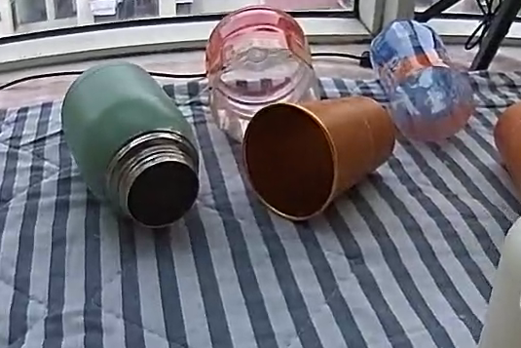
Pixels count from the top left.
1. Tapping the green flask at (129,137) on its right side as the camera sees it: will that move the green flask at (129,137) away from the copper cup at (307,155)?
yes
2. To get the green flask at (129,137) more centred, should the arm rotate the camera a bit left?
yes
